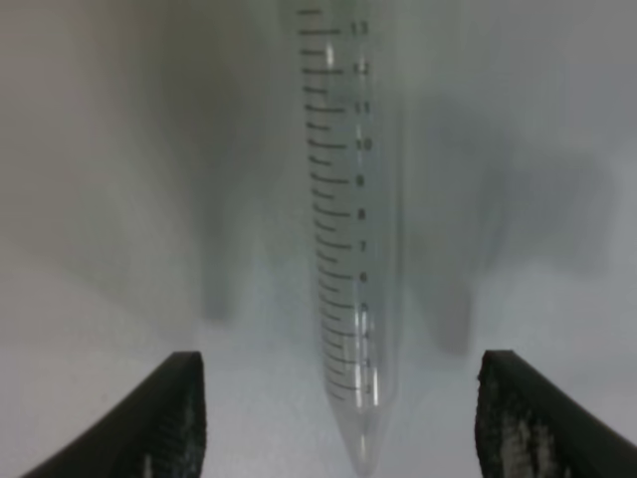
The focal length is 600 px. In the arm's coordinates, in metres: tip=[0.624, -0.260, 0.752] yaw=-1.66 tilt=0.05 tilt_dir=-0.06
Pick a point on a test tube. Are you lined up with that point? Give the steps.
Test tube: pixel (348, 249)
Where the gripper would land: (336, 349)
Offset right in the picture ≈ 0.003 m
Offset up in the picture ≈ 0.024 m
Picture right, in the arm's axes = (cos(yaw), sin(yaw)) = (cos(-1.66), sin(-1.66)) = (-0.089, -0.996)
Picture up, in the arm's axes = (-sin(yaw), cos(yaw)) = (0.996, -0.089)
Move = offset right × picture right + offset up × picture up = 0.003 × (-0.089, -0.996) + 0.024 × (0.996, -0.089) = (0.024, -0.005) m
New position = tip + move = (0.624, -0.260) + (0.024, -0.005) = (0.648, -0.265) m
Length of the move = √(0.024² + (-0.005)²) = 0.025 m
Lined up (within 0.02 m)? 0.025 ≥ 0.02, so no
